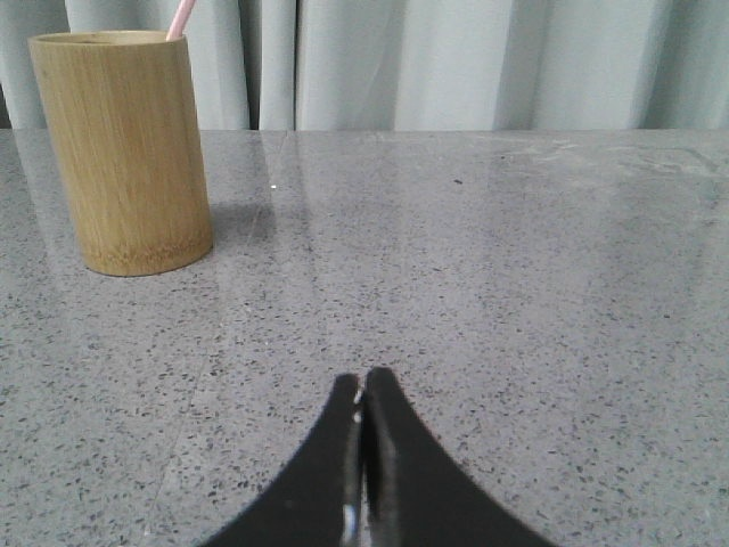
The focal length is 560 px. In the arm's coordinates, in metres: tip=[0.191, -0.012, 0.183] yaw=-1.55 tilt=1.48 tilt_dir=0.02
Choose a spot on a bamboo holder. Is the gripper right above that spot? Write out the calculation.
Bamboo holder: at (123, 149)
Going straight down, the gripper lands: below the picture
Gap right in the picture ~ -0.129 m
Gap up in the picture ~ 0.200 m
Picture right, in the arm's axes = (cos(yaw), sin(yaw)) = (cos(-1.55), sin(-1.55)) = (0.021, -1.000)
Picture up, in the arm's axes = (-sin(yaw), cos(yaw)) = (1.000, 0.021)
Move = gap right * picture right + gap up * picture up = -0.129 * (0.021, -1.000) + 0.200 * (1.000, 0.021) = (0.197, 0.133) m
Target = tip + move = (0.191, -0.012) + (0.197, 0.133) = (0.388, 0.121) m
Distance to move = sqrt(0.197**2 + 0.133**2) = 0.238 m
Lined up (within 0.02 m)? 0.238 >= 0.02, so no
